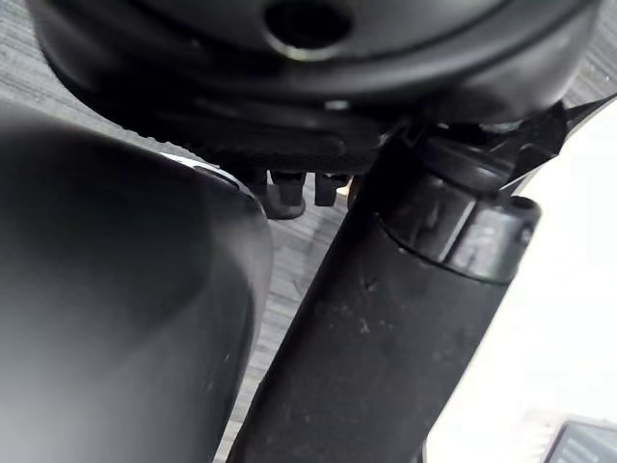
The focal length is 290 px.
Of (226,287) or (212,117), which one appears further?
(226,287)

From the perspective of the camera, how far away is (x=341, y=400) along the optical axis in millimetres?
60

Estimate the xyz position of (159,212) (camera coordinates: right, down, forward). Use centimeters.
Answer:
(-3.6, -0.8, 6.4)

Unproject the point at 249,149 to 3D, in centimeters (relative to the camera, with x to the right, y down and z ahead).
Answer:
(-1.7, -2.3, 6.8)

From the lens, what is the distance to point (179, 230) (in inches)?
2.60

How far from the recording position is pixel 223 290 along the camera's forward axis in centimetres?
7.3

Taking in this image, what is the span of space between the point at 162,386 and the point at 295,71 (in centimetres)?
6.2

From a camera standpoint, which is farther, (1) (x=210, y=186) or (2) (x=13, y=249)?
(1) (x=210, y=186)

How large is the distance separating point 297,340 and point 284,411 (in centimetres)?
1.6

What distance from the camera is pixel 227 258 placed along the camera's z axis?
77 millimetres

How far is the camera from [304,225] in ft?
2.35

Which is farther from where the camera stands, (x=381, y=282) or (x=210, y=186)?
(x=210, y=186)

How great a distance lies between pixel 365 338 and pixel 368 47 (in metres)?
0.05

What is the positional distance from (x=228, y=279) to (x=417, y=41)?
0.06m

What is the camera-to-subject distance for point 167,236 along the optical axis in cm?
6.3

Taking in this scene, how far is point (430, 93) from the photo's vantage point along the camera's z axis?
1.80 inches

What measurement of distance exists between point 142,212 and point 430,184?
5.9 cm

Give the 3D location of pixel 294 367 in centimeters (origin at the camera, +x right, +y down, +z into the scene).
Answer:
(-0.6, 2.6, 6.2)

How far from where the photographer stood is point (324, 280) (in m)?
0.06

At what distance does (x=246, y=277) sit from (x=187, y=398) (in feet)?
0.11

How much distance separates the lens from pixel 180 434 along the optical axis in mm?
61
